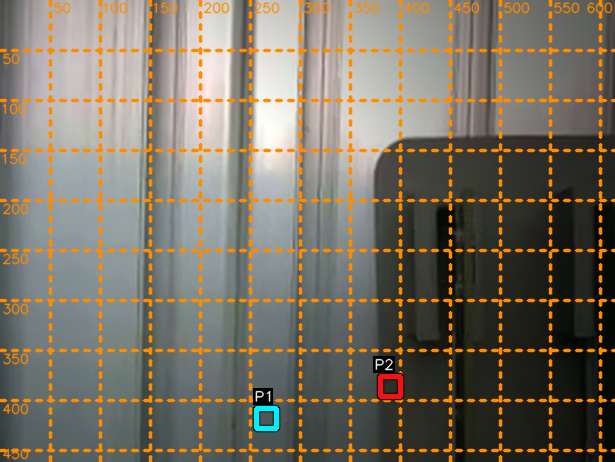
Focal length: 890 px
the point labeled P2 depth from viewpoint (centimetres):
22
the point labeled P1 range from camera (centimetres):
23
